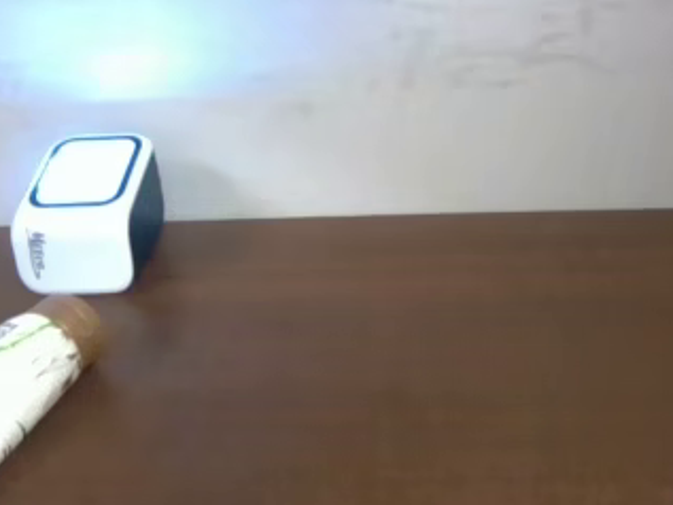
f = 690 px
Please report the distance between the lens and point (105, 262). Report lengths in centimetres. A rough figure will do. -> Its depth is about 52cm.
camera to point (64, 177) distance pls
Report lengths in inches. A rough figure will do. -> 22in.
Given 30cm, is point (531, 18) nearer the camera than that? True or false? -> False
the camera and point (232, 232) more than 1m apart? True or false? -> False
